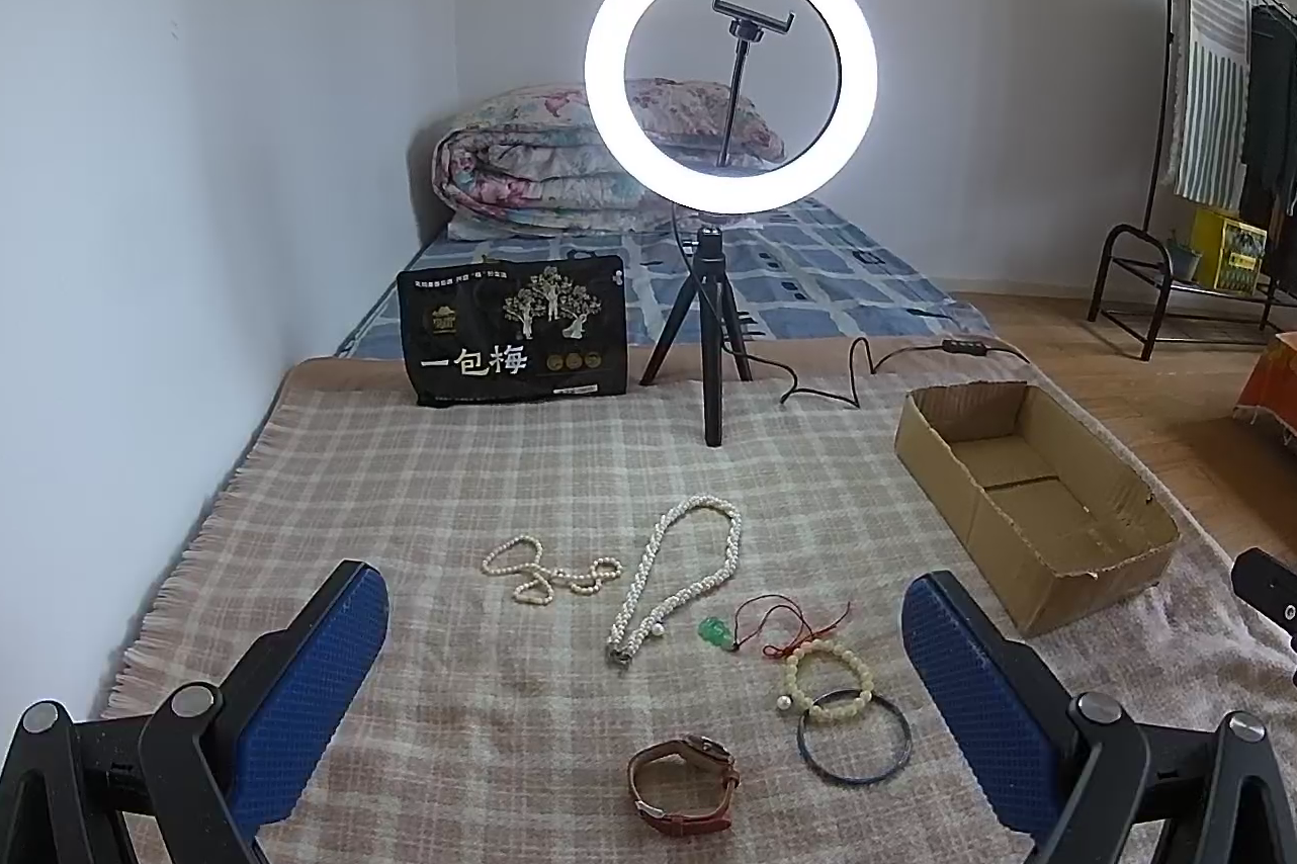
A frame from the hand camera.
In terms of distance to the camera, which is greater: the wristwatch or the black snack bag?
the black snack bag
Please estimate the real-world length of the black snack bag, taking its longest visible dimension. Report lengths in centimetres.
about 23.3 cm
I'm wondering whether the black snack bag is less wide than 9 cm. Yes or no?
no
